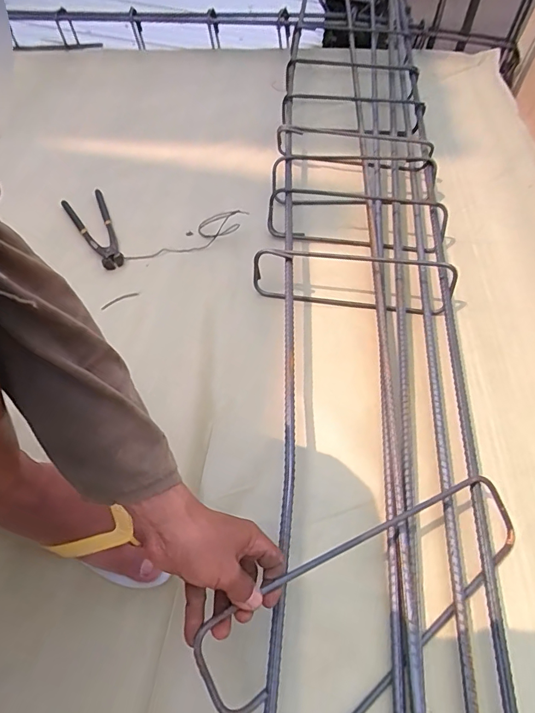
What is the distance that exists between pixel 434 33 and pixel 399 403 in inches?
51.25

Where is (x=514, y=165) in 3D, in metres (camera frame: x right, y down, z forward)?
(0.539, -0.416, 0.913)

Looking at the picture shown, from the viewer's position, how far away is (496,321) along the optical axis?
0.66 metres

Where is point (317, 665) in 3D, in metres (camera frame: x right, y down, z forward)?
(0.049, 0.305, 0.413)

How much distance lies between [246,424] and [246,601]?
0.22 m

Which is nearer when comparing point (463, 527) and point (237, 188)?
point (463, 527)

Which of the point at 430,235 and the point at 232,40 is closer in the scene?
the point at 430,235

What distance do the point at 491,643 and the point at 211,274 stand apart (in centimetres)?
60.5

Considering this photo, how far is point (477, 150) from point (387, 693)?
1.11m

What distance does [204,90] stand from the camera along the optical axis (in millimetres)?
1227

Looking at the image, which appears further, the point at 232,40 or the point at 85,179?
the point at 232,40

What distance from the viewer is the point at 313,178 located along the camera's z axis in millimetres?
933

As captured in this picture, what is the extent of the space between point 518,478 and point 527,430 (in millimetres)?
74

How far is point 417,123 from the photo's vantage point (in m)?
0.96

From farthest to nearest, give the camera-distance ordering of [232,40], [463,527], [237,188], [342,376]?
[232,40]
[237,188]
[342,376]
[463,527]

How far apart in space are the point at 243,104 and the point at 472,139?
600 mm

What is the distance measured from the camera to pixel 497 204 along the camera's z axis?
0.85 metres

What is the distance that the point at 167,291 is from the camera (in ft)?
2.34

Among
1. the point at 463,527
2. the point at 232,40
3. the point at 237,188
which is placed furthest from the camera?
the point at 232,40

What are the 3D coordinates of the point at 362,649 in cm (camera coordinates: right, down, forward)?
(9.5, 29.2, 41.7)

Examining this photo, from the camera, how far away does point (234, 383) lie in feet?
1.94

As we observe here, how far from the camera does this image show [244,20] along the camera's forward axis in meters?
1.33

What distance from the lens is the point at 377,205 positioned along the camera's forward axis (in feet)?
2.56
